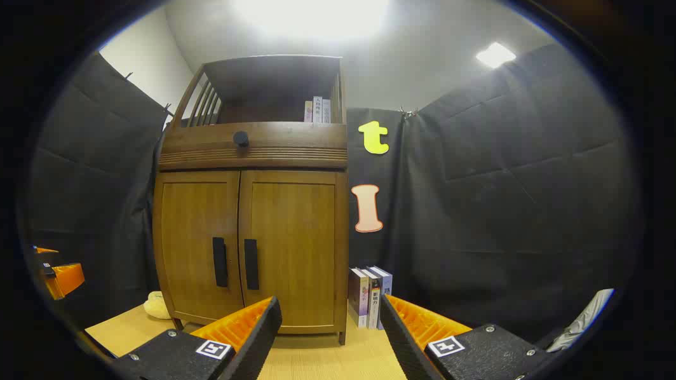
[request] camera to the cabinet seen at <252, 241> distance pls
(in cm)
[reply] 42.2 cm.
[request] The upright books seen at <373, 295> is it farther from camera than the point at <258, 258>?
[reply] Yes.
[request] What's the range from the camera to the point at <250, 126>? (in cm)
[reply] 49.5 cm.
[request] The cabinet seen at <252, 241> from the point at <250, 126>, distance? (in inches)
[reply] 13.6 in.
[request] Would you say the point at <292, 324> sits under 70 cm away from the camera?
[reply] Yes.
